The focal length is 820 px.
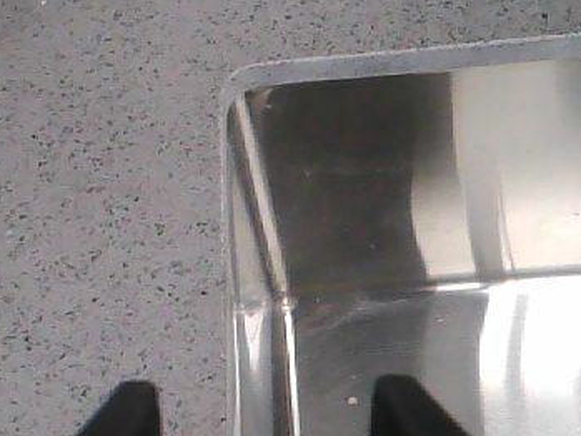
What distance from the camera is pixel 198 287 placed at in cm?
31.0

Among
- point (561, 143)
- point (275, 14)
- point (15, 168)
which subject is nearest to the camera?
point (15, 168)

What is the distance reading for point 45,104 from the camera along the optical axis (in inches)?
14.52

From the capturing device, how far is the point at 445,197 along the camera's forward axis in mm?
493

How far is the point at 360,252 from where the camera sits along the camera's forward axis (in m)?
0.533

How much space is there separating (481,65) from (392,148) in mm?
71

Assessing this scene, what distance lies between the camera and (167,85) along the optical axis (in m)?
0.372

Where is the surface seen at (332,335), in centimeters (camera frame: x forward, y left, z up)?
(53.7, -2.8, -7.7)

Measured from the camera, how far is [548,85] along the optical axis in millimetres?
396

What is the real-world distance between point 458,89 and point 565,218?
0.176 meters

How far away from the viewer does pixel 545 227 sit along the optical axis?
52.9 cm

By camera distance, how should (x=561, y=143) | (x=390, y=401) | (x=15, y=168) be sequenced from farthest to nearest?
(x=561, y=143) → (x=15, y=168) → (x=390, y=401)

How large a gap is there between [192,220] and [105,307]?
49 mm

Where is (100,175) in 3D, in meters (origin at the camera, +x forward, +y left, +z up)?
(0.344, 0.080, 0.018)

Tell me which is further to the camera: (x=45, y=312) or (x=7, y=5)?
(x=7, y=5)

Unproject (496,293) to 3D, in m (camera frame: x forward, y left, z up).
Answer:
(0.567, -0.143, -0.052)

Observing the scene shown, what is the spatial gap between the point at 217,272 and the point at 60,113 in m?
0.114

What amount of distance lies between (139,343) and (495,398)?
30.2 cm

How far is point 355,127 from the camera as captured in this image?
405 millimetres

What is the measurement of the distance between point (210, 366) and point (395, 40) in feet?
0.590

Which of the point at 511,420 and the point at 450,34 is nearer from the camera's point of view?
the point at 450,34

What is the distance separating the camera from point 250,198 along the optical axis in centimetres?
43.0
